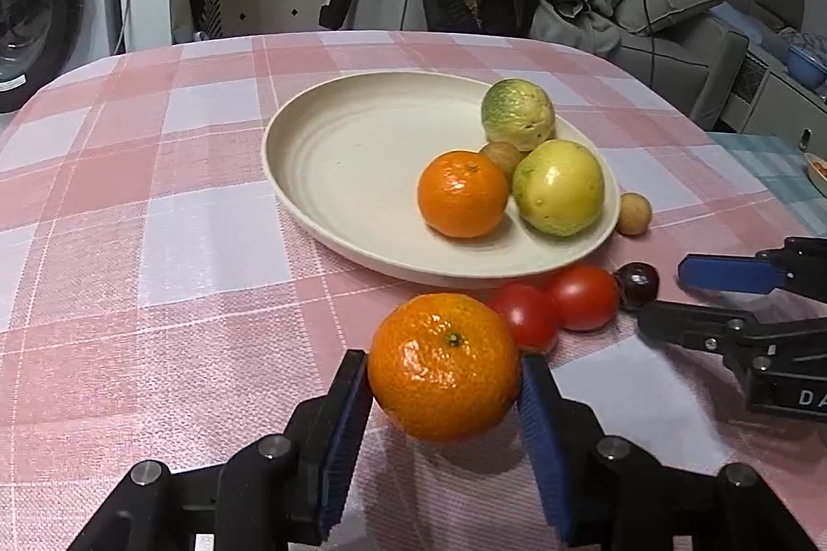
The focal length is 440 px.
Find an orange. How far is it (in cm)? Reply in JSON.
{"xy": [445, 356], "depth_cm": 10.5}
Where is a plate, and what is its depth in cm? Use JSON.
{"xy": [346, 153], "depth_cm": 25.3}
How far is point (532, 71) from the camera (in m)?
0.433
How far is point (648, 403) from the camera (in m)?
0.168
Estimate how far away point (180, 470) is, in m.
0.115
